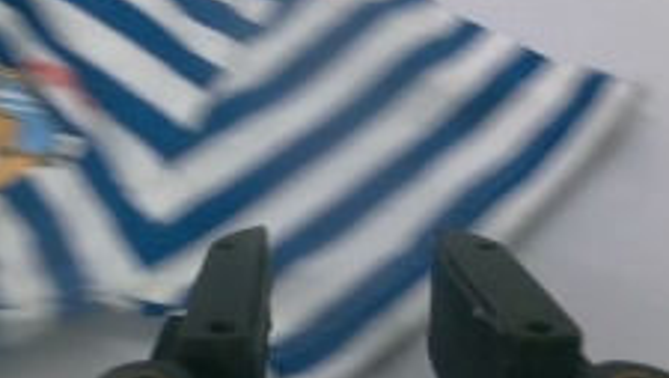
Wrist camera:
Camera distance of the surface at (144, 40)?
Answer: 17.2 centimeters.
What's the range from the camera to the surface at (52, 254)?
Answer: 13.7 centimeters.
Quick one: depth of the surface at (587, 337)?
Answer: 12.2 centimeters.
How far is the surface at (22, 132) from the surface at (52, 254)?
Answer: 3.8 centimeters.
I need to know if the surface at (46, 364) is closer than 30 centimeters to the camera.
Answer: Yes.
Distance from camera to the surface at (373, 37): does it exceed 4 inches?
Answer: Yes.
